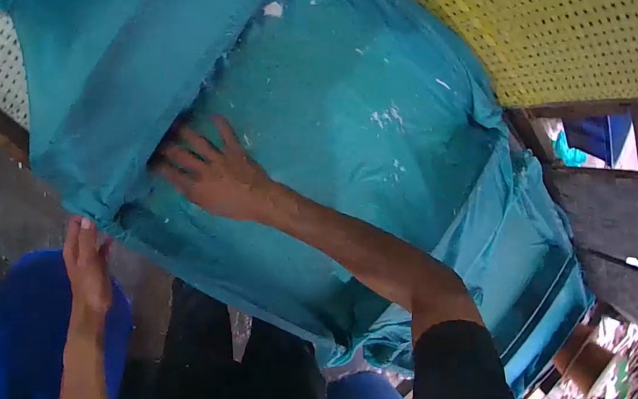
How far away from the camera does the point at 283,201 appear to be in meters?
0.461

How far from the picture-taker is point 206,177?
0.456m

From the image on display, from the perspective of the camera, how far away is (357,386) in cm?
166.0

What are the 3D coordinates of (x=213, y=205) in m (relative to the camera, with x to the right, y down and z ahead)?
(-0.140, 0.009, 0.458)

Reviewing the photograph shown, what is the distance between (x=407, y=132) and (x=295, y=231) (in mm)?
283

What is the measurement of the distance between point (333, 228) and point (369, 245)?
0.052 meters

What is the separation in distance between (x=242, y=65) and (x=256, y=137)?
0.109 metres

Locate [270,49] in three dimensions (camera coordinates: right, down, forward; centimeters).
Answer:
(-6.4, -21.7, 48.2)

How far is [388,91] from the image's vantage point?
566 millimetres

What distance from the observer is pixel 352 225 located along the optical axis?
457 mm

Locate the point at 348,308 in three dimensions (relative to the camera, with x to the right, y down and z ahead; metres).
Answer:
(0.068, 0.213, 0.680)

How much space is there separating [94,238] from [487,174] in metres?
0.660

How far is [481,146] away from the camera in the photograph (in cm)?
60.9

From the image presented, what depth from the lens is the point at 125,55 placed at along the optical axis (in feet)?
1.128

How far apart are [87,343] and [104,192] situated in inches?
8.30

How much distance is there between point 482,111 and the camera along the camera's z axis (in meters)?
0.582

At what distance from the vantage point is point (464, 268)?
0.681m

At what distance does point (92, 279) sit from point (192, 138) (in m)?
0.240
